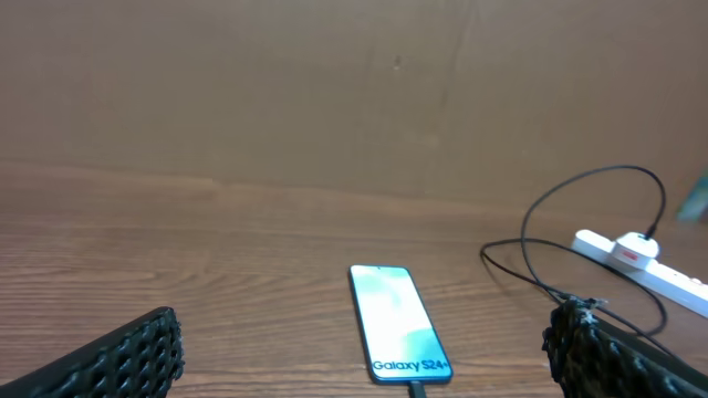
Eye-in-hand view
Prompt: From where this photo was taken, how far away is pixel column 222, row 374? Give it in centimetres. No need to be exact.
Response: 28 cm.

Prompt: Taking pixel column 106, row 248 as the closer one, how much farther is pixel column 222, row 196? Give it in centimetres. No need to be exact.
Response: 16 cm.

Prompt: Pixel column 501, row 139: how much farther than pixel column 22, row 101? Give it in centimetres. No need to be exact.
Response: 18 cm.

